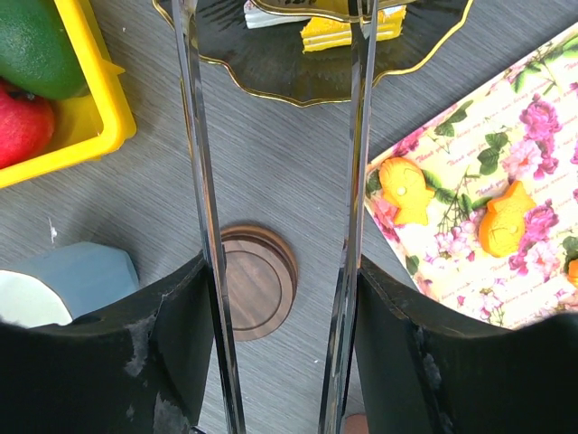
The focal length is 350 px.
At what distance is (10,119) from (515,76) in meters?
0.376

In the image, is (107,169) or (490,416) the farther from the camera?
(107,169)

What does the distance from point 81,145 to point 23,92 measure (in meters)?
0.062

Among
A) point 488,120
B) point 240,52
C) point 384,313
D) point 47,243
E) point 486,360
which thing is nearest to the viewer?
point 486,360

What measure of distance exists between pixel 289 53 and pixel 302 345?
0.253 meters

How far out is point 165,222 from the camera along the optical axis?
0.313 meters

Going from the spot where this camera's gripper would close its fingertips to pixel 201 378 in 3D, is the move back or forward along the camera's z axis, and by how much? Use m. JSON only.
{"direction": "back", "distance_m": 0.033}

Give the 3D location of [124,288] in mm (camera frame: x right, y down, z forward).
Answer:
(-134, 58, 283)

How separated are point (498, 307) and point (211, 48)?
0.324 meters

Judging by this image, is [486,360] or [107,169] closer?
[486,360]

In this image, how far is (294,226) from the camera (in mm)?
310

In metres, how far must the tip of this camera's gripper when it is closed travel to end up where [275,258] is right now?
0.135

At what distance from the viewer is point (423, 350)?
6.5 centimetres

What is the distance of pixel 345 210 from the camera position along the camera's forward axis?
30.7 cm

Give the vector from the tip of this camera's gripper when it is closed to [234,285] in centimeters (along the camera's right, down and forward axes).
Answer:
(-4.3, 3.8, 14.0)

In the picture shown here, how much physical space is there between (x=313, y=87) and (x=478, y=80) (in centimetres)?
13.8

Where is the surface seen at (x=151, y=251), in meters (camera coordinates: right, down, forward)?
(-0.125, 0.032, 0.318)

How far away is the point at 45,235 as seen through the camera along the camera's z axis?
318 millimetres

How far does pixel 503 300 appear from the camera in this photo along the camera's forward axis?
1.030 feet

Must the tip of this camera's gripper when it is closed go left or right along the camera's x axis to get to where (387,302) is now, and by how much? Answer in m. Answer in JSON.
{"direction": "right", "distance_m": 0.028}

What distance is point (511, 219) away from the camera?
0.931 feet

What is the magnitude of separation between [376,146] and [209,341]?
22.2 cm

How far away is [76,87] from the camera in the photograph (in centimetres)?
26.0

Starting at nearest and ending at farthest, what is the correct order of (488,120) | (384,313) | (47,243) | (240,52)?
(384,313), (240,52), (488,120), (47,243)

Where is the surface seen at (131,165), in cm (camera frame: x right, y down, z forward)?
(-13.8, -4.5, 30.5)

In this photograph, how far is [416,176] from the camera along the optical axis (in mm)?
278

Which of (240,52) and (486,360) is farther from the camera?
(240,52)
